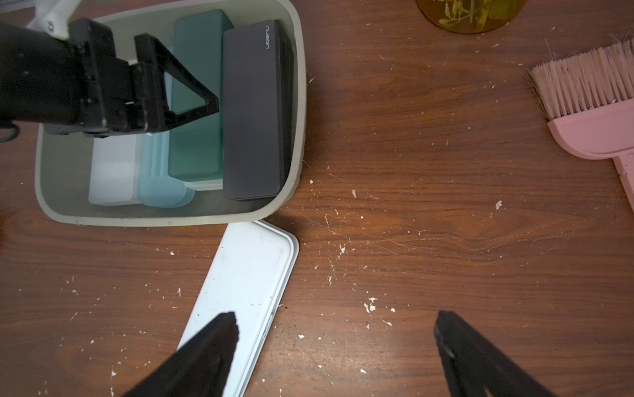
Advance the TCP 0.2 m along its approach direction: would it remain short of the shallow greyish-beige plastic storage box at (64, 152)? yes
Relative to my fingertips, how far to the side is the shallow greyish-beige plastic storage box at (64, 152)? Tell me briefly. Close to 0.369 m to the left.
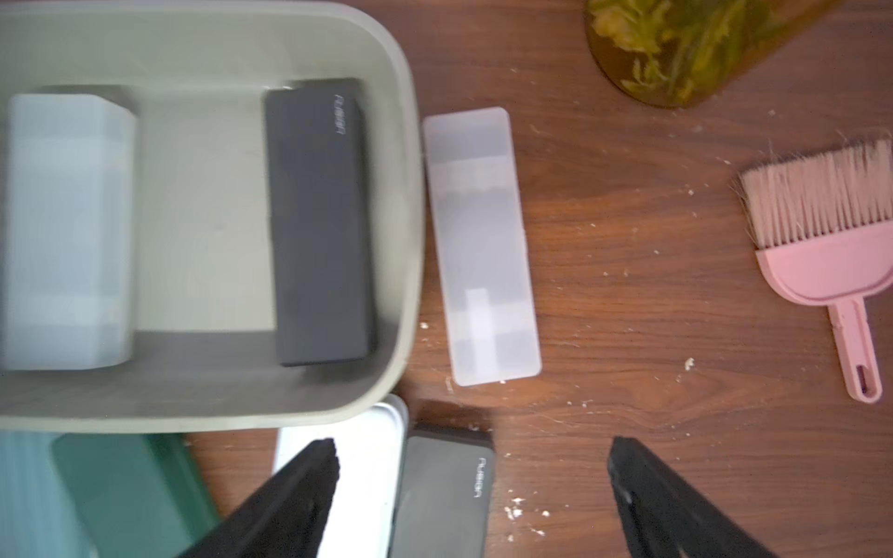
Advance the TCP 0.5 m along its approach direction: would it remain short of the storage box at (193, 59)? no
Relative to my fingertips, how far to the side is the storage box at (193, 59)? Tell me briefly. Close to 0.205 m to the left.
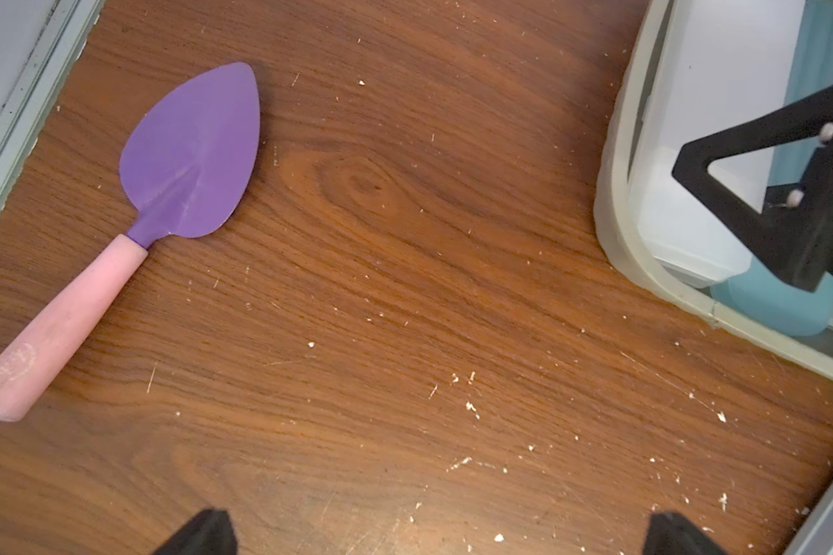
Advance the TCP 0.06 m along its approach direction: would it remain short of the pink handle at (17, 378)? yes
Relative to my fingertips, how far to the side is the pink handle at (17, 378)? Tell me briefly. Close to 0.211 m to the left.
